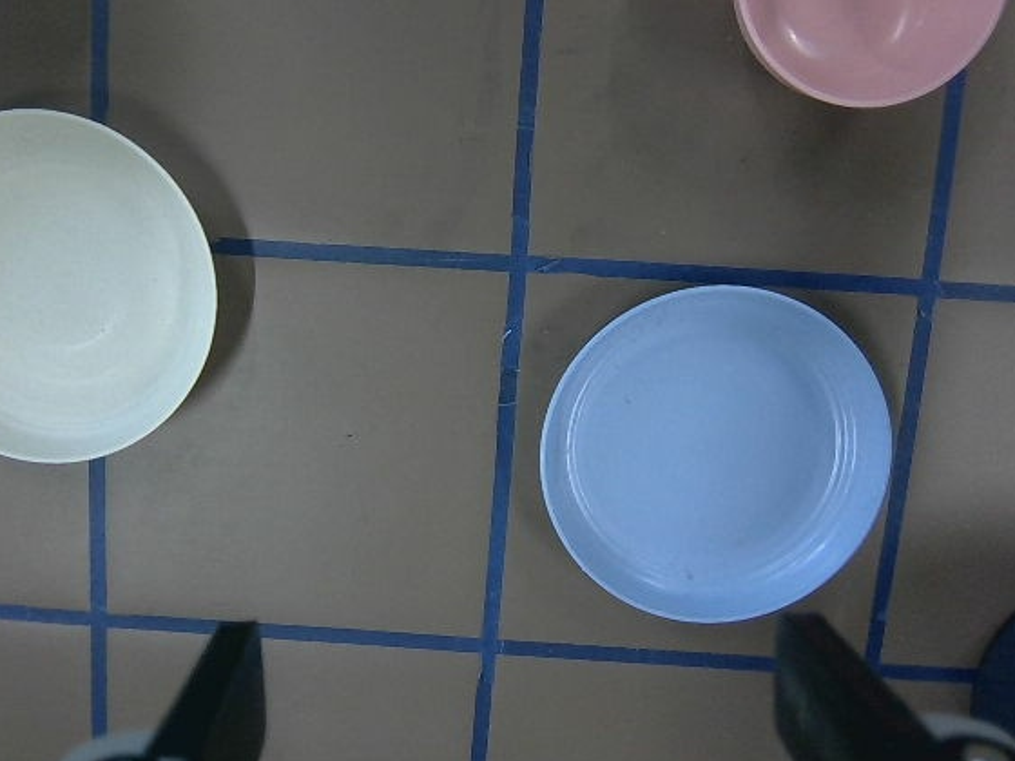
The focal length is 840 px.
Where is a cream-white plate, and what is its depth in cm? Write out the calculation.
Location: (44, 285)
Edge pixels: (42, 109), (42, 462)
Span in pixels = 462 - 109 = 353 px
True span ≈ 20.0 cm
Depth = focal length · true span / span in pixels = 840 · 20.0 / 353 = 47.6 cm
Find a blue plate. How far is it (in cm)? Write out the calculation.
Location: (718, 452)
Edge pixels: (591, 578), (839, 329)
Span in pixels = √((839 - 591)² + (578 - 329)²) = 351 px
True span ≈ 20.1 cm
Depth = focal length · true span / span in pixels = 840 · 20.1 / 351 = 48.1 cm
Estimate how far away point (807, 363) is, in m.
0.487
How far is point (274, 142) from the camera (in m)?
0.481
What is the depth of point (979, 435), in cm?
50.0
